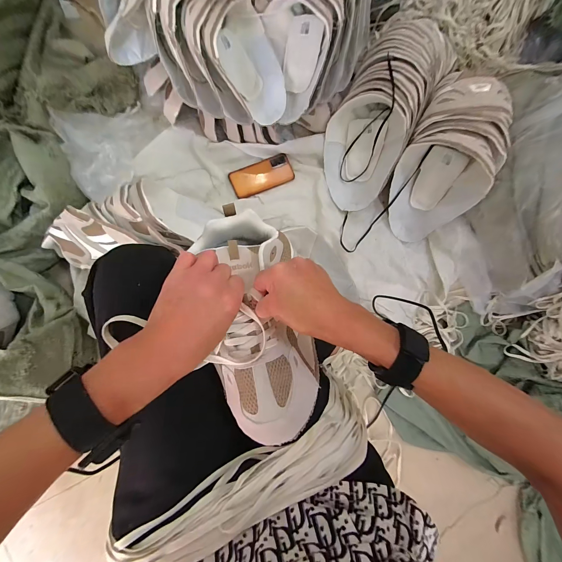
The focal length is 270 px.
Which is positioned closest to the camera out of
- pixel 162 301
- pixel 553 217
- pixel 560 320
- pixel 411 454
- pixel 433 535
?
pixel 162 301

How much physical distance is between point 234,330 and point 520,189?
2.190ft

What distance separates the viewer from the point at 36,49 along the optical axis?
625 millimetres

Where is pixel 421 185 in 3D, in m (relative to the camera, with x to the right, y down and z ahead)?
(0.351, -0.239, 0.664)

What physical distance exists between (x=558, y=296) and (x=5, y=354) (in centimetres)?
109.6

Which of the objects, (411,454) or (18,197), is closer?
(18,197)

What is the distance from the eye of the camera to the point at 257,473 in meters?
0.29

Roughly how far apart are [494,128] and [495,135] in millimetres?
14

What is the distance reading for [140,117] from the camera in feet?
2.25

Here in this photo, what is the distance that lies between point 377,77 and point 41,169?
28.75 inches

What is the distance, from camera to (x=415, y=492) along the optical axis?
68.3cm

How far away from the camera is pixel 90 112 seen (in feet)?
2.19

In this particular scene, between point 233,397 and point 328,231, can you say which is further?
point 328,231

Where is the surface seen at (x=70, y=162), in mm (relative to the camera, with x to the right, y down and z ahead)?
(-473, -267, 596)

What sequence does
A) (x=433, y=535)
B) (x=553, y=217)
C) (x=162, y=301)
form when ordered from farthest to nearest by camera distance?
(x=553, y=217) > (x=433, y=535) > (x=162, y=301)

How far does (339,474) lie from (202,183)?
2.163ft

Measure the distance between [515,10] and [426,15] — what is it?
0.667 ft

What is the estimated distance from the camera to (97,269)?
29.7cm

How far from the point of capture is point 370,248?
27.76 inches

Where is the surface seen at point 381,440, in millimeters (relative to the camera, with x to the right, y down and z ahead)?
(252, 401, 667)

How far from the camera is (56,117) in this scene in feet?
2.06

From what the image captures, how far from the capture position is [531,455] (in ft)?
0.64

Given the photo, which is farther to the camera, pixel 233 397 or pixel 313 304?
pixel 233 397
